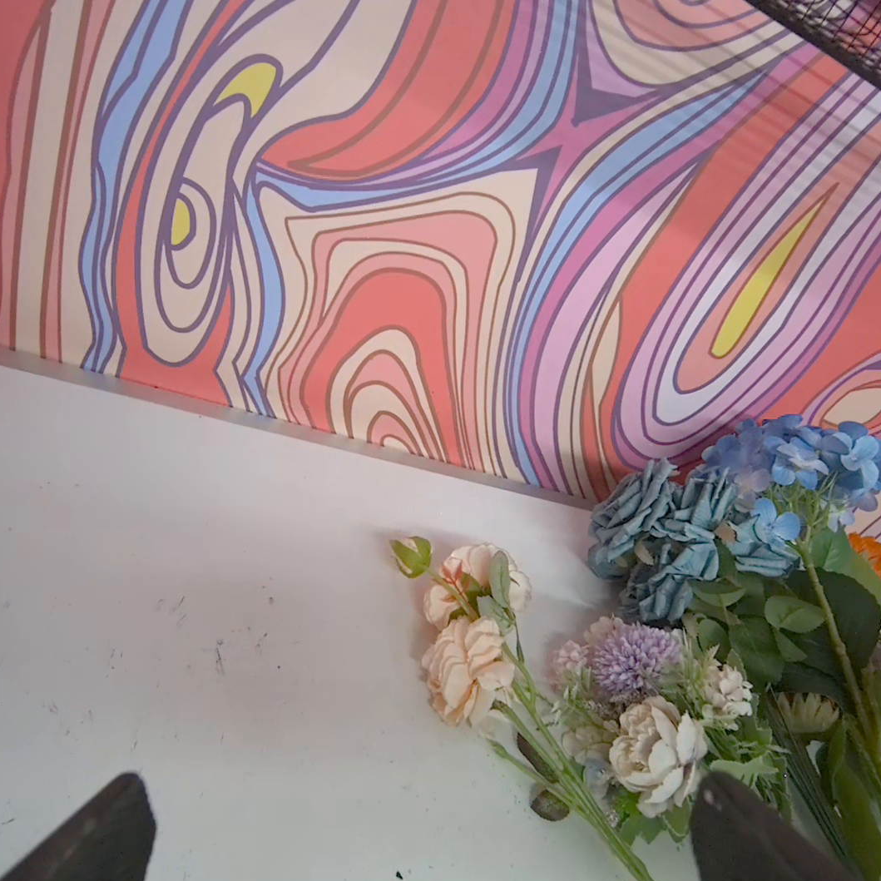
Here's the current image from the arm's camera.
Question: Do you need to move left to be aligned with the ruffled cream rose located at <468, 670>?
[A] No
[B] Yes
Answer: [A]

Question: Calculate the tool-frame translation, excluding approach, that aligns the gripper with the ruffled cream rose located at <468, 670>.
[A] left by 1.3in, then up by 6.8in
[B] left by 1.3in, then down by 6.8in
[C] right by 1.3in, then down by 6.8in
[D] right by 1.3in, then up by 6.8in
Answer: [C]

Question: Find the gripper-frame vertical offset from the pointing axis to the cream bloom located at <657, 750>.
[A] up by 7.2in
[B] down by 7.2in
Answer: [B]

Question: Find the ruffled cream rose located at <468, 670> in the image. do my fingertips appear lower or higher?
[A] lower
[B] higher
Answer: [A]

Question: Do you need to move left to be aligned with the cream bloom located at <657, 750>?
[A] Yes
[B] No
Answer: [B]

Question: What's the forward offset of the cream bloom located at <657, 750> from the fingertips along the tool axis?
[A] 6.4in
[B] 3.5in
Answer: [A]

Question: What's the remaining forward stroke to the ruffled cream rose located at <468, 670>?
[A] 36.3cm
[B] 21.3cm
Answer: [B]

